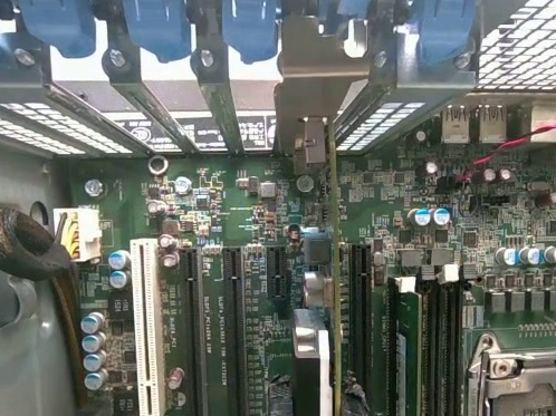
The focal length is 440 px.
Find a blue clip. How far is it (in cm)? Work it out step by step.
Position in the image: (249, 18)
Edges: (223, 26), (277, 26)
Span in pixels = 277 - 223 = 54 px
Physical span ~ 1.1 cm
Depth = focal length * physical span / span in pixels = 440 * 1.1 / 54 = 9.0 cm
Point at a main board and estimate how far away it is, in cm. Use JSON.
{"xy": [261, 200], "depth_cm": 21.3}
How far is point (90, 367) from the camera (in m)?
0.206
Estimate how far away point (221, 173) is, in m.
0.211
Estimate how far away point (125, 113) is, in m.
0.207
